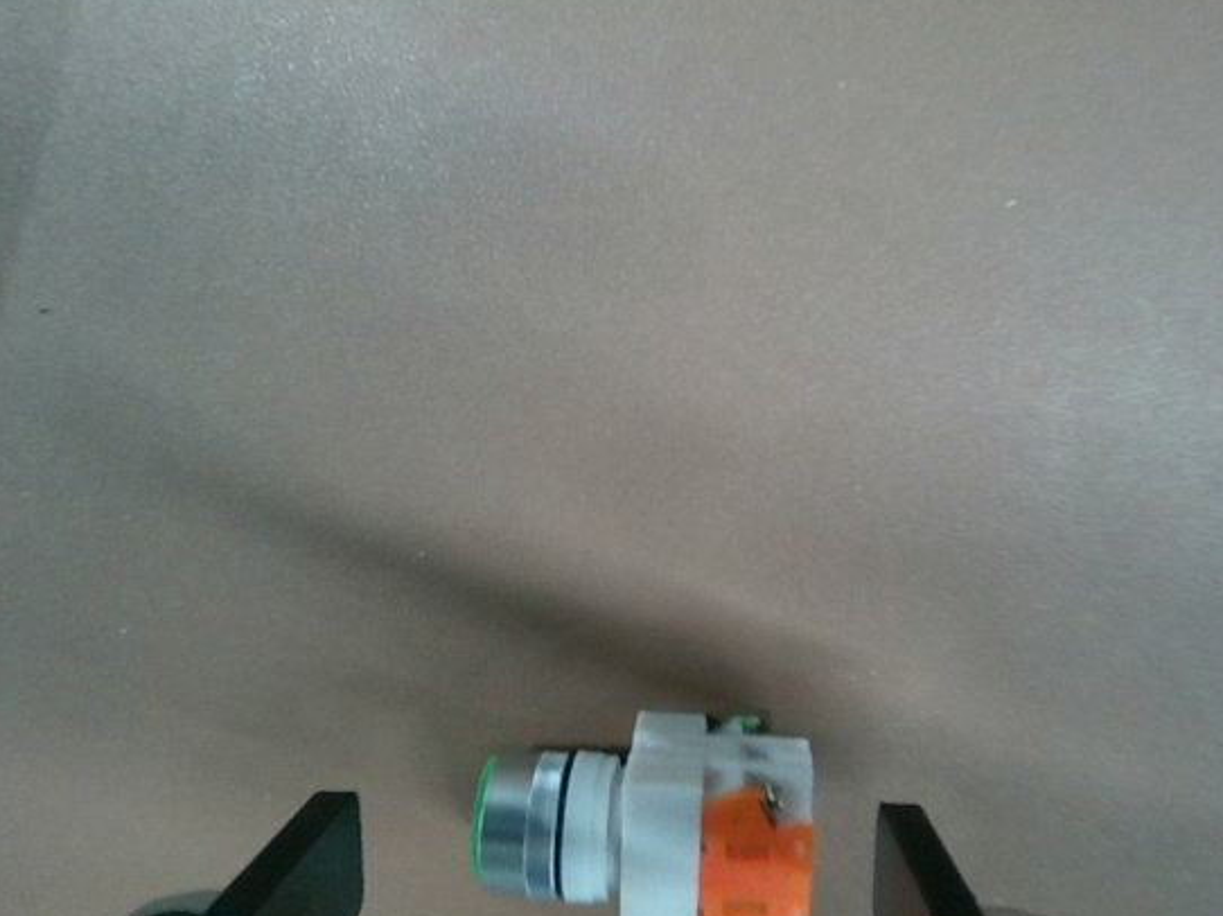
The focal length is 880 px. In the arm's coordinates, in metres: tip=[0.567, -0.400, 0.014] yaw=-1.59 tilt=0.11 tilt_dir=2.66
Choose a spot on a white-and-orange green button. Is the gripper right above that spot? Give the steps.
White-and-orange green button: at (646, 833)
Spot straight below the gripper: (620, 852)
Offset right in the picture ≈ 0.006 m
Offset up in the picture ≈ 0.008 m
Picture right, in the arm's axes = (cos(yaw), sin(yaw)) = (cos(-1.59), sin(-1.59)) = (-0.019, -1.000)
Picture up, in the arm's axes = (-sin(yaw), cos(yaw)) = (1.000, -0.019)
Move = offset right · picture right + offset up · picture up = 0.006 · (-0.019, -1.000) + 0.008 · (1.000, -0.019) = (0.008, -0.006) m
Target = tip + move = (0.567, -0.400) + (0.008, -0.006) = (0.575, -0.406) m
Length of the move = √(0.008² + (-0.006)²) = 0.010 m
Lined up (within 0.02 m)? 0.010 < 0.02, so yes
